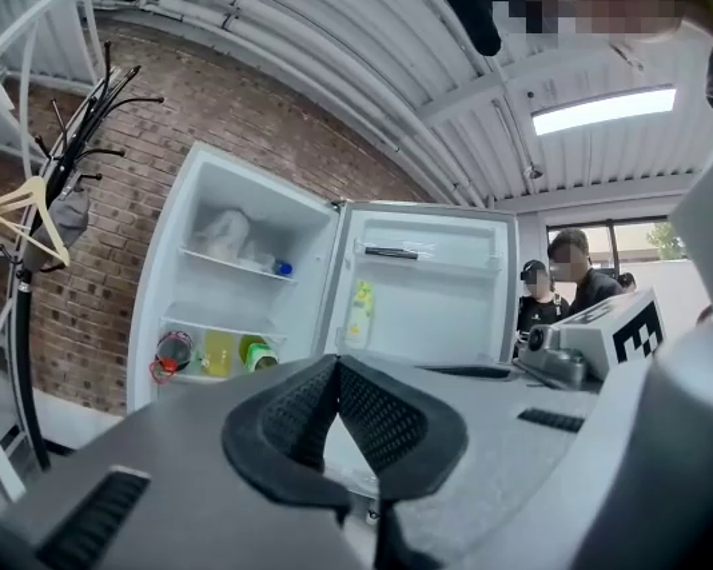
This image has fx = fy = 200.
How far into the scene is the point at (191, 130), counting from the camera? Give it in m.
0.650 m.
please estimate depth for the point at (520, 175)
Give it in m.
1.953 m.
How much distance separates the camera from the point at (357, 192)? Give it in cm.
142.9 cm.
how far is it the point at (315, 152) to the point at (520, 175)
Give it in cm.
251.3 cm.
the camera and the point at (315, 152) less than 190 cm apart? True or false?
True.
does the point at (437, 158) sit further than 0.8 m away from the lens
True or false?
True.
